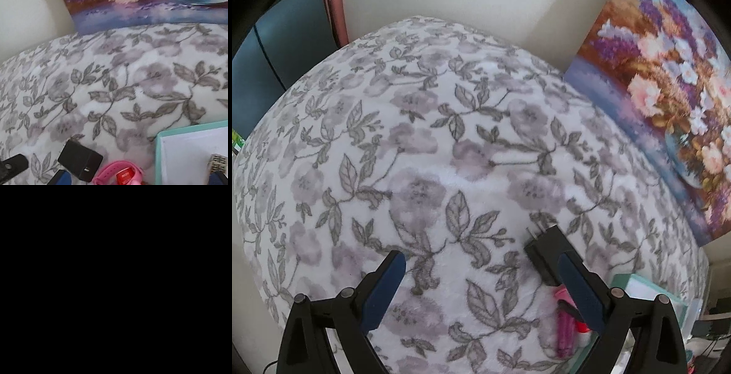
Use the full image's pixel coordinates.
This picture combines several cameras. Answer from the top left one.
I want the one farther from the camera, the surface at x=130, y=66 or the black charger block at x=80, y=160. The surface at x=130, y=66.
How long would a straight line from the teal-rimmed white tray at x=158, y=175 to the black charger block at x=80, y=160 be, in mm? ~102 mm.
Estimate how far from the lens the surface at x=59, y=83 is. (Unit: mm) ~357 mm.
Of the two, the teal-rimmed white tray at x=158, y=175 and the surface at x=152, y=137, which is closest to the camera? The teal-rimmed white tray at x=158, y=175.
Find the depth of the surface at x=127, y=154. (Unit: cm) ~20.8 cm.
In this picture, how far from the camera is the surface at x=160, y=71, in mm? ~267 mm.
